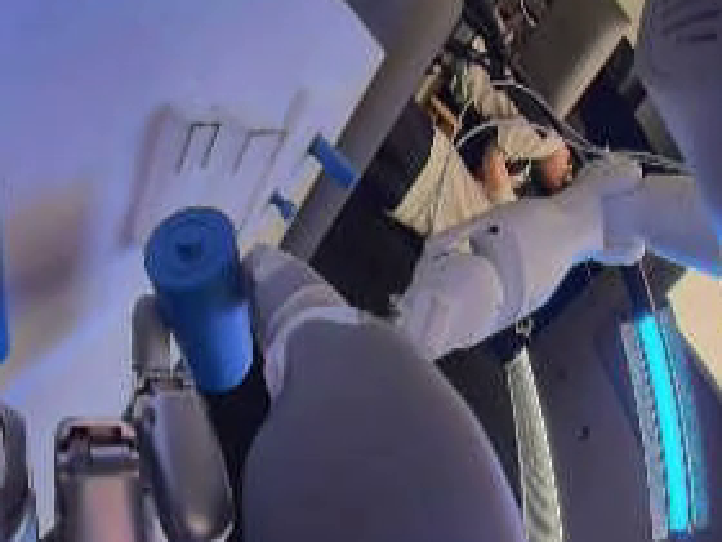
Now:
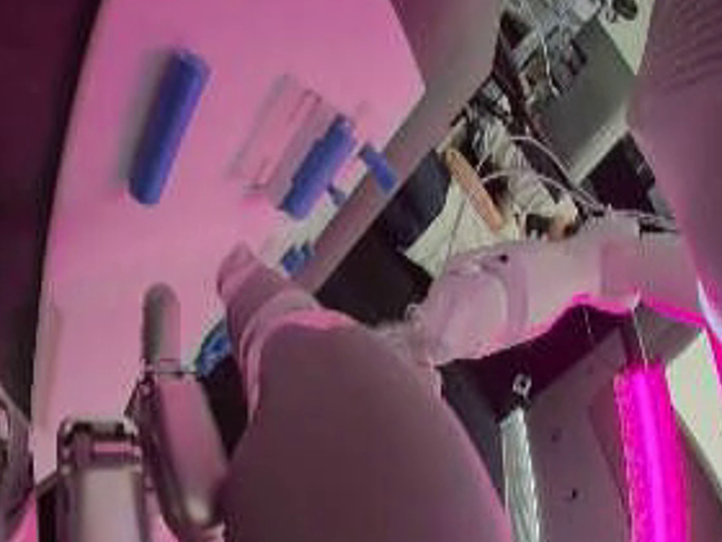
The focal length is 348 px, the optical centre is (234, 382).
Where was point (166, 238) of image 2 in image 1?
[61, 346]
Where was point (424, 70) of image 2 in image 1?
[378, 32]
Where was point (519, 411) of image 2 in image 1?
[524, 352]
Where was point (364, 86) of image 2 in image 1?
[297, 74]
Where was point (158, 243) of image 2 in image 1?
[53, 354]
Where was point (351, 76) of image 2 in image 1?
[273, 69]
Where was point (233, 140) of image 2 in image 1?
[109, 216]
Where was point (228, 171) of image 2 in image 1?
[118, 247]
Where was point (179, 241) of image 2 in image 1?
[81, 338]
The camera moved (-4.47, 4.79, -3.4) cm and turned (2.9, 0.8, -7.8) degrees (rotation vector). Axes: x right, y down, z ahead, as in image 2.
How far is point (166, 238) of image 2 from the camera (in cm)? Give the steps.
Match in image 1: (61, 346)
Lens distortion: too large to triangulate
Depth ≈ 18.9 cm
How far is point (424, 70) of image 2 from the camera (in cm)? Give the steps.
Match in image 1: (378, 32)
Lens distortion: too large to triangulate
Depth ≈ 26.9 cm
